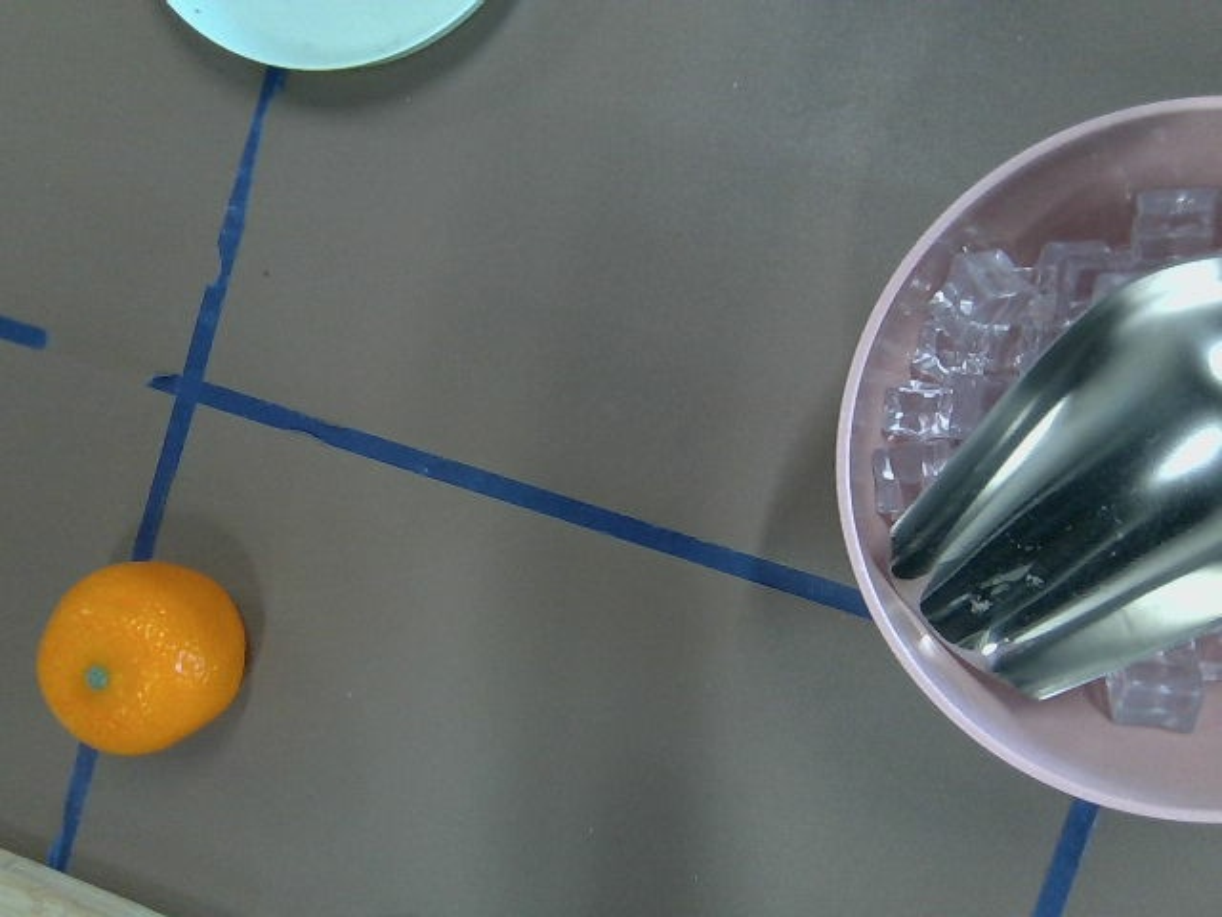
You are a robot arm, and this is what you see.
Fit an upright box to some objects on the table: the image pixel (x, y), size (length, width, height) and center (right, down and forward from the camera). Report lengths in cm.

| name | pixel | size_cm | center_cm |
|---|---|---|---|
| orange tangerine | [134, 658] | [7.3, 6.8, 4.9] | [-18.7, 8.0, 36.6] |

